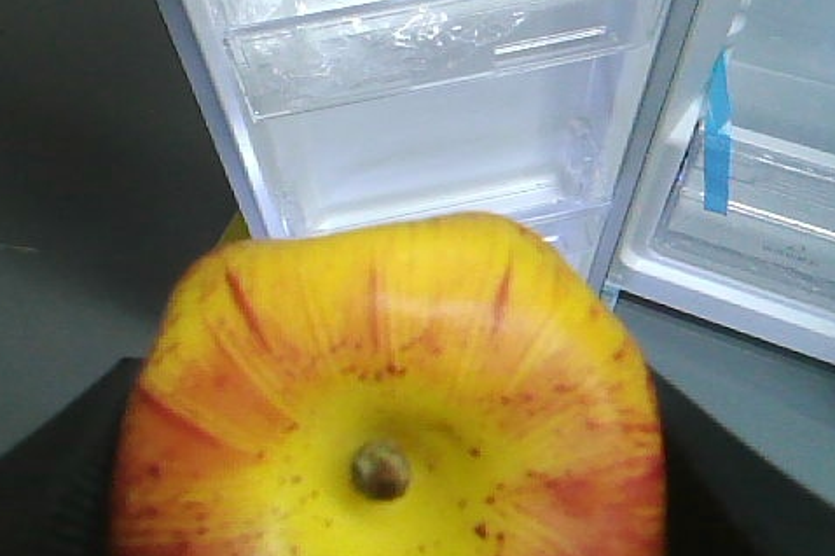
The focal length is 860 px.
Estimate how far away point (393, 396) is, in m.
0.096
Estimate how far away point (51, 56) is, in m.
1.538
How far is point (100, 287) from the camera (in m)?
1.276
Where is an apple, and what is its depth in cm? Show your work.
Location: (393, 444)
Endpoints: (123, 434), (659, 434)
Apparent size = 659 - 123 = 536 px
True size: about 6.0 cm
Depth = focal length * true size / apparent size = 860 * 6.0 / 536 = 9.6 cm
